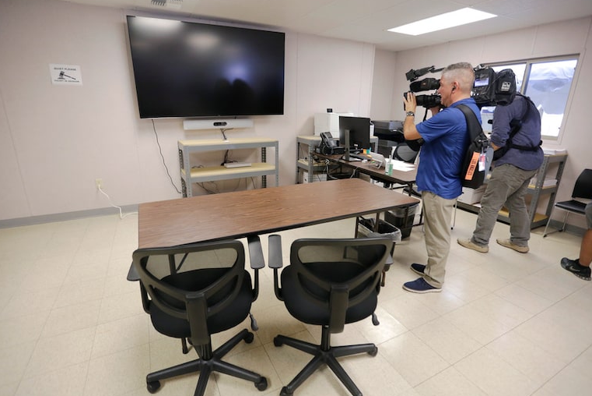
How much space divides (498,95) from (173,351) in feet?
9.72

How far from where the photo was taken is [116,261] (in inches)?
109

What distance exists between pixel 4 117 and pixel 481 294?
16.8 feet

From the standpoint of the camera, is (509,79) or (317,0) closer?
(509,79)

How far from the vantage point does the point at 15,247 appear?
2.98 metres

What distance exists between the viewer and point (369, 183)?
2.46 meters

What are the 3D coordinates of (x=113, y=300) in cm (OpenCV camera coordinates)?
(-141, 79, 224)

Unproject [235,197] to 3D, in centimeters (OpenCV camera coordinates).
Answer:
(-45, 0, 211)

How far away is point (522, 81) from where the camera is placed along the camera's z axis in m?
3.93

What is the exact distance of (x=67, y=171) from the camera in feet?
11.6

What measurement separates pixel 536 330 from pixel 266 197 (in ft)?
6.93

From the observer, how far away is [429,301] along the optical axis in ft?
7.59

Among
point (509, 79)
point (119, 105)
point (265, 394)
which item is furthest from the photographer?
point (119, 105)

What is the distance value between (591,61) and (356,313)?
414 centimetres

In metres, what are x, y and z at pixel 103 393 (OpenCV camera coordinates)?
(-1.02, 1.03, 1.54)

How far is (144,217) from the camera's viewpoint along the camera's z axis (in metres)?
1.71

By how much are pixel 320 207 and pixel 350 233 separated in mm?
1715

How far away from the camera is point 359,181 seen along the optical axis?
8.37 feet

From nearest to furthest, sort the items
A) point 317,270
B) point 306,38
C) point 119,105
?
point 317,270 < point 119,105 < point 306,38

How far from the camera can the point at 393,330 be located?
2002 millimetres

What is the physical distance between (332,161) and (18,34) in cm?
375

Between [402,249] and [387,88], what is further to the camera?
[387,88]

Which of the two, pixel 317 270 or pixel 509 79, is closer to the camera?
pixel 317 270
